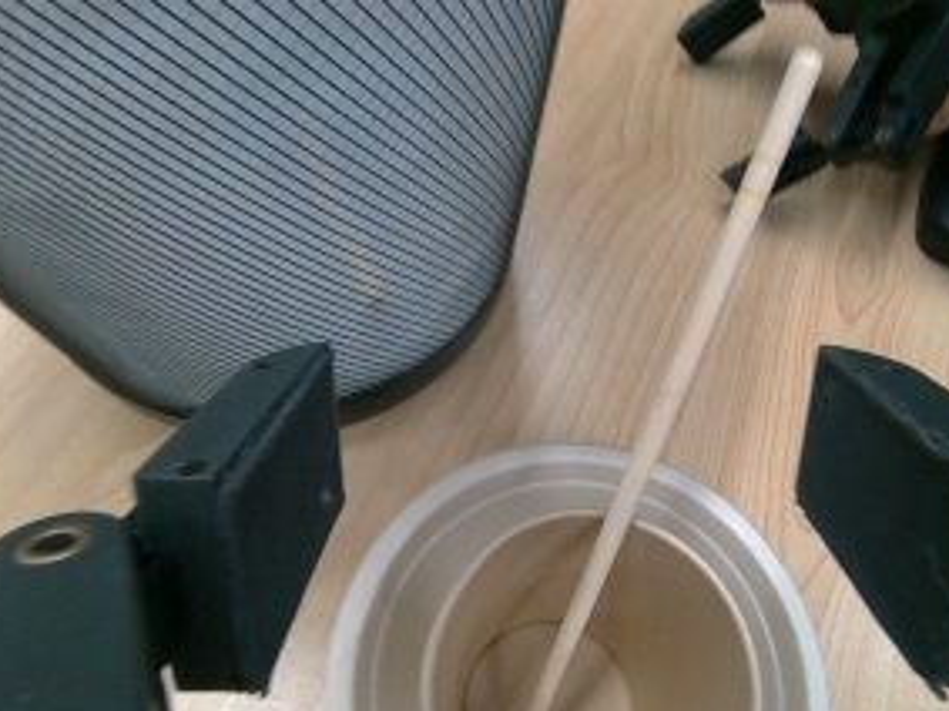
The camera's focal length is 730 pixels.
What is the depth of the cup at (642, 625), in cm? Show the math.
Physical size ≈ 12.9 cm
Edges: (337, 625), (809, 625)
Size in the image = 809 - 337 = 472 px
Distance = focal length × physical size / size in the image = 730 × 12.9 / 472 = 20.0 cm
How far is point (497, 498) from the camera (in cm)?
21.9
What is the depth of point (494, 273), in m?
0.28
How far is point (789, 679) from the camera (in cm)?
19.8
